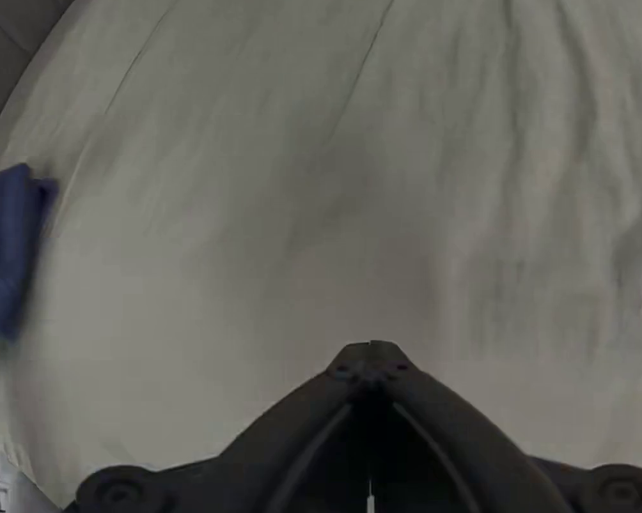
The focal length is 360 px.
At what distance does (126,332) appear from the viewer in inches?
8.52

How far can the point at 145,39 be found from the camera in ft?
1.060

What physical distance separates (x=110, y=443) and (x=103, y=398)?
0.102 ft

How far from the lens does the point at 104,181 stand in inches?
10.48

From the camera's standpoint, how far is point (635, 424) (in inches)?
4.16

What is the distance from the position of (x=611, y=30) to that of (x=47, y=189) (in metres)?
0.497

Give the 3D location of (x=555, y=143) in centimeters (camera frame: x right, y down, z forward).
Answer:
(11.6, -5.3, 14.7)

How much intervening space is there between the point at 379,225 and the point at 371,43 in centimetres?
12.7

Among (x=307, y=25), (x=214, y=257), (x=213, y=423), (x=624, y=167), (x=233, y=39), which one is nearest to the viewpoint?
(x=624, y=167)

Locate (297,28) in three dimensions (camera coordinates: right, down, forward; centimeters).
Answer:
(-2.2, -16.8, 23.4)

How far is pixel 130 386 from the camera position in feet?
0.674

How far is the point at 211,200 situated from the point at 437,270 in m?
0.138

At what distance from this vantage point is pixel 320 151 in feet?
0.640

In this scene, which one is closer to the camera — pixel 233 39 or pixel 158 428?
pixel 158 428

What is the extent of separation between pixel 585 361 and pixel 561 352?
0.012 m

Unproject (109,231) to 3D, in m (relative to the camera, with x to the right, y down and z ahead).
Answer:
(-0.160, -0.013, 0.246)

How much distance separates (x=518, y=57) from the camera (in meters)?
0.165

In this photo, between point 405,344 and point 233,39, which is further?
point 233,39

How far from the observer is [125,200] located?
0.811 ft

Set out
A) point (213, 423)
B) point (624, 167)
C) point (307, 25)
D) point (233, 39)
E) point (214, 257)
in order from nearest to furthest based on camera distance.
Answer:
point (624, 167)
point (213, 423)
point (214, 257)
point (307, 25)
point (233, 39)

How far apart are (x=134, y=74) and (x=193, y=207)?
0.201 meters

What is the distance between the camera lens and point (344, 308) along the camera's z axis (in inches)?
6.63

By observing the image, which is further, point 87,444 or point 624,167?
point 87,444
